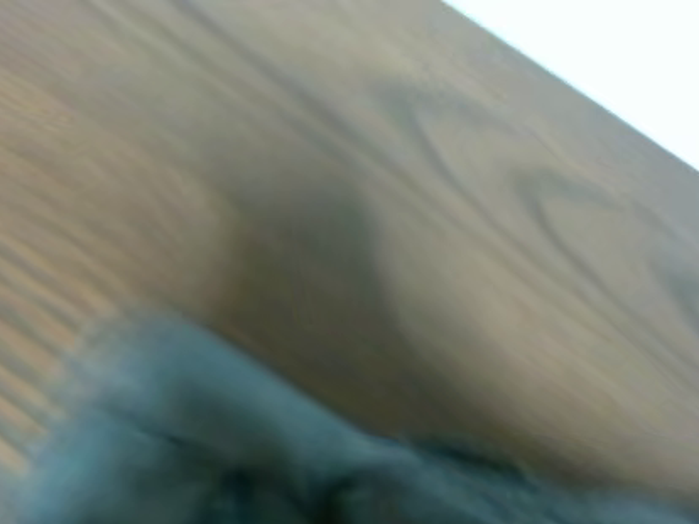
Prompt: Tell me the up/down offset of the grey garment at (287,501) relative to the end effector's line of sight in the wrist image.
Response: Down by 85 millimetres

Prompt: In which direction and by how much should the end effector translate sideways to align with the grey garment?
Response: Left by 2 millimetres

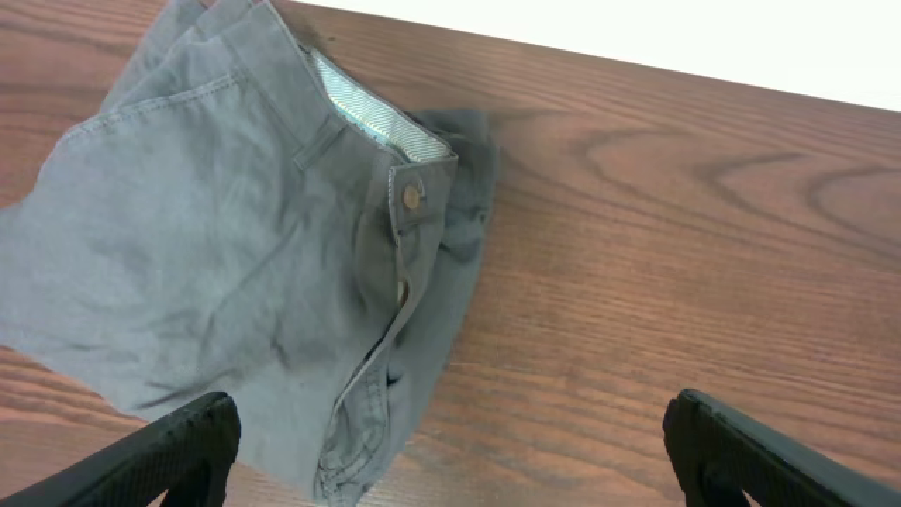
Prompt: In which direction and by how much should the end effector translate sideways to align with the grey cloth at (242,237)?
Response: Left by 131 millimetres

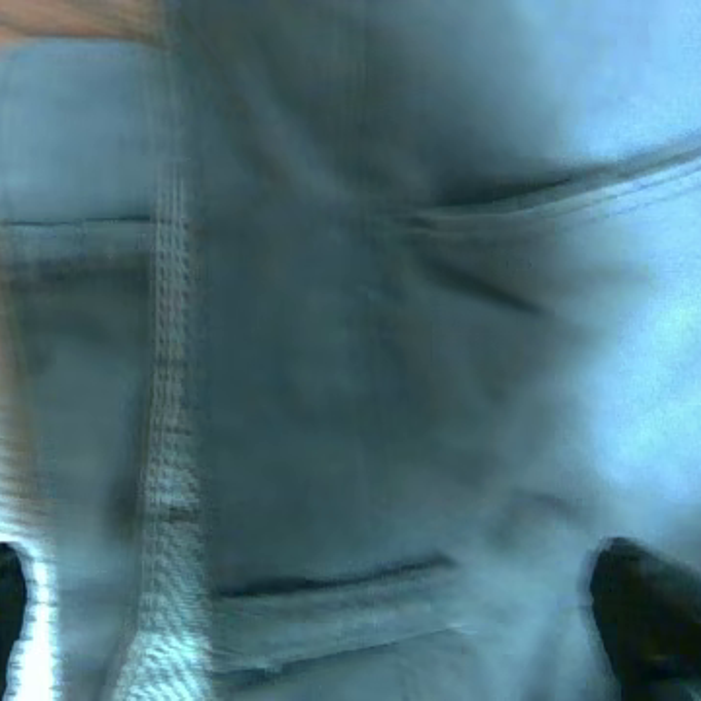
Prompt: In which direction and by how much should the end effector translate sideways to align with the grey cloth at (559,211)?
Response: Right by 70 millimetres

